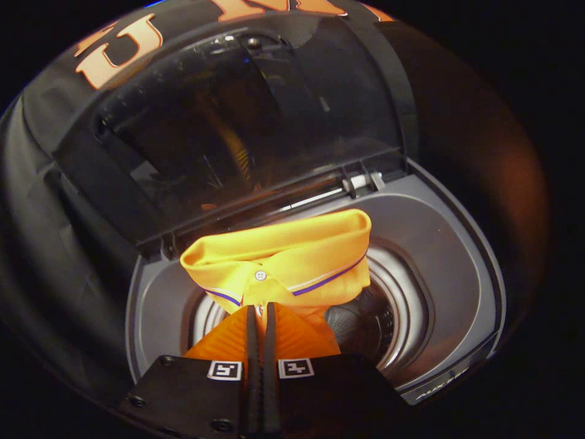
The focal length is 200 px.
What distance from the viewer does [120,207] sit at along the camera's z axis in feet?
0.654

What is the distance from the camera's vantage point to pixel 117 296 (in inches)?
13.69

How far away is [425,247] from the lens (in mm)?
167

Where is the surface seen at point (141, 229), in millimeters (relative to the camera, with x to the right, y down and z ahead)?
(-216, 16, 223)

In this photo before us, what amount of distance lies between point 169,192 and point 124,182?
73 mm

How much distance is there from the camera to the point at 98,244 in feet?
1.291

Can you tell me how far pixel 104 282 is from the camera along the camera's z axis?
1.099 feet

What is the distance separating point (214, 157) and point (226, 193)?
0.171 ft

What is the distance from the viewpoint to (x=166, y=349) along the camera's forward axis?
0.450 feet

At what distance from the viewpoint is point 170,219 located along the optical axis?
0.226 meters

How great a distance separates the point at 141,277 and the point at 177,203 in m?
0.128

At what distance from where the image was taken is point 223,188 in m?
0.218

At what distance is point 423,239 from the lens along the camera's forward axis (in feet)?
0.557

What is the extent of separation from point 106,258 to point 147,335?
53.3 centimetres

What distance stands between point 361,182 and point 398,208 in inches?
2.12

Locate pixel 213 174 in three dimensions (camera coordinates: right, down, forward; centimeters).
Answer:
(-8.9, -6.0, 20.7)

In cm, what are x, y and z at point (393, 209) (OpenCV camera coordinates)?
(11.4, -1.3, 19.7)

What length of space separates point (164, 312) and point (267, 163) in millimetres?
242
